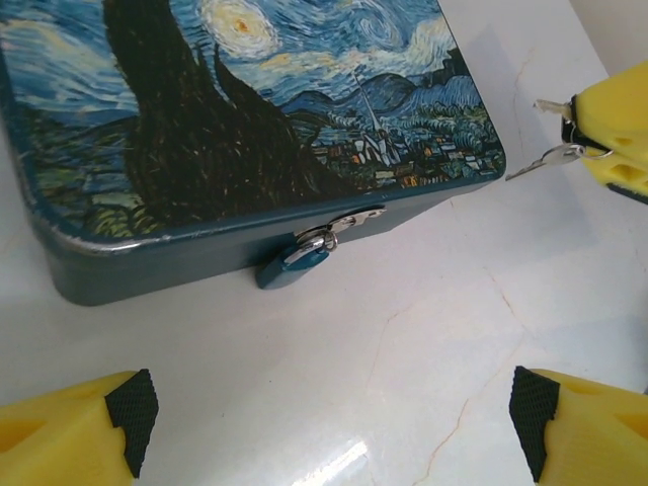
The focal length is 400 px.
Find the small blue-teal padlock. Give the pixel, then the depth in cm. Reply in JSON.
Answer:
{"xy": [294, 258], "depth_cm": 14.9}

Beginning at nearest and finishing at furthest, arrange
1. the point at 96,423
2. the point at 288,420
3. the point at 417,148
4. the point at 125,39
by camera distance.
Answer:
1. the point at 96,423
2. the point at 125,39
3. the point at 417,148
4. the point at 288,420

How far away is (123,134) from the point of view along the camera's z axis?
0.089 meters

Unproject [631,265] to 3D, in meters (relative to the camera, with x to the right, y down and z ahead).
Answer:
(0.302, 0.023, 0.387)

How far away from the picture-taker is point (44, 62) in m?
0.085

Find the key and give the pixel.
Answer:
(541, 160)

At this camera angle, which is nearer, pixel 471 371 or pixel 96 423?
pixel 96 423

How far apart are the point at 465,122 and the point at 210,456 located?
6.47 inches

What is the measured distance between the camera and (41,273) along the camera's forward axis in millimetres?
135

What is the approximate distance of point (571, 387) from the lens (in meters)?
0.078

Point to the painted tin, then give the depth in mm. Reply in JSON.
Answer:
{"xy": [233, 112], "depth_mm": 106}

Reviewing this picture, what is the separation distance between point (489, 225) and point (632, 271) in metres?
0.212

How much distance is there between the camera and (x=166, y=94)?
9.8 cm

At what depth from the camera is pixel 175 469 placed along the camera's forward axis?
13.8cm

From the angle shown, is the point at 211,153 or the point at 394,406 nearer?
the point at 211,153

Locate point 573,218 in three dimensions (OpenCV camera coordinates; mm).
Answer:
(223, -22, 354)

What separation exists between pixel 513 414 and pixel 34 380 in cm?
14.1

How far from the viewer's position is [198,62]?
0.105 metres

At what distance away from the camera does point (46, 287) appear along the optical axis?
0.135m

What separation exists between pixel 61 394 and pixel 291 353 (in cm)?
10.4
